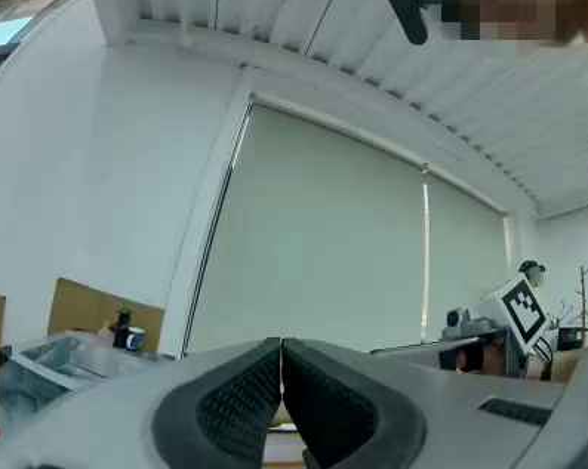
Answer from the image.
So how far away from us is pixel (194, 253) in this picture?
The camera is 1047 millimeters from pixel (194, 253).
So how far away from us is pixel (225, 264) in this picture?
The camera is 1290 millimeters from pixel (225, 264).
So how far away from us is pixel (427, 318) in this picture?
The camera is 1690 millimeters from pixel (427, 318).
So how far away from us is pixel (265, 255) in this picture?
The camera is 1378 millimeters from pixel (265, 255).
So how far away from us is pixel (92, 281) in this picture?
The camera is 865 millimeters from pixel (92, 281).
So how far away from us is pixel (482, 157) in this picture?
The camera is 2094 millimeters from pixel (482, 157).
